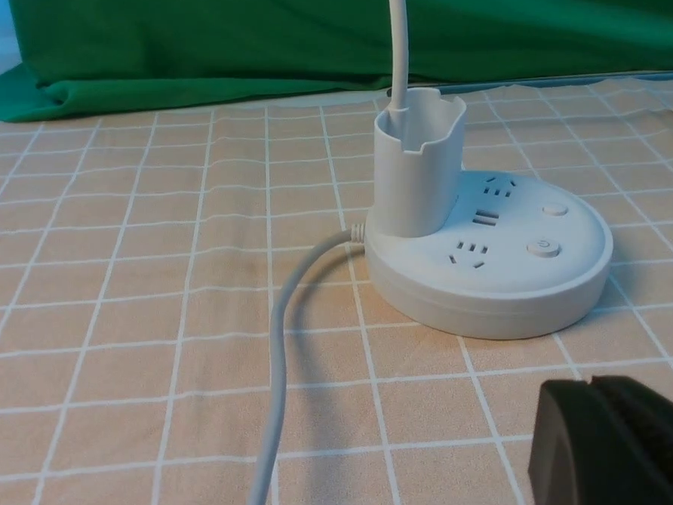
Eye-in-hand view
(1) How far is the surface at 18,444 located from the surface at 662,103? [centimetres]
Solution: 53.0
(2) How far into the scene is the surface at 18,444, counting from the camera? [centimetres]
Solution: 29.6
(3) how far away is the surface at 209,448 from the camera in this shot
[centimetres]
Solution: 29.2
